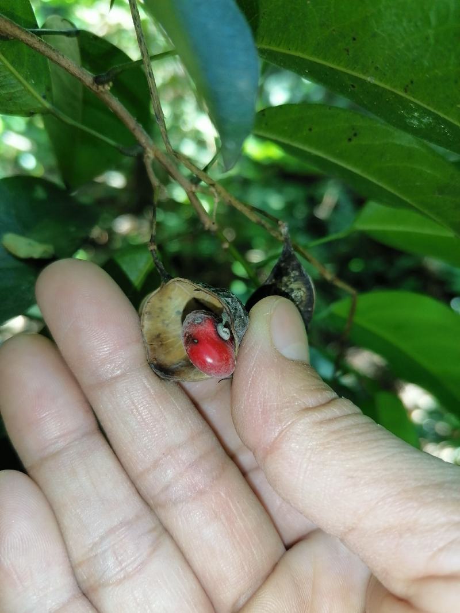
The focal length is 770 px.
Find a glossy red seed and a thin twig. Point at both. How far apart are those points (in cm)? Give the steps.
Glossy red seed: pixel (208, 345), depth ≈ 15.8 cm
Thin twig: pixel (153, 219), depth ≈ 15.5 cm
Difference across the image ≈ 2.8 cm
Depth difference = 15.8 - 15.5 = 0.3 cm
Straight-line distance = √(difference across the image² + depth difference²) = √(2.8² + 0.3²) = 2.8 cm
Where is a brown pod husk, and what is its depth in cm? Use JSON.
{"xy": [172, 320], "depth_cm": 17.8}
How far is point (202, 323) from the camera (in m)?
0.16
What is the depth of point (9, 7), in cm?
15.8
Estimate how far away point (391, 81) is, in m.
0.14
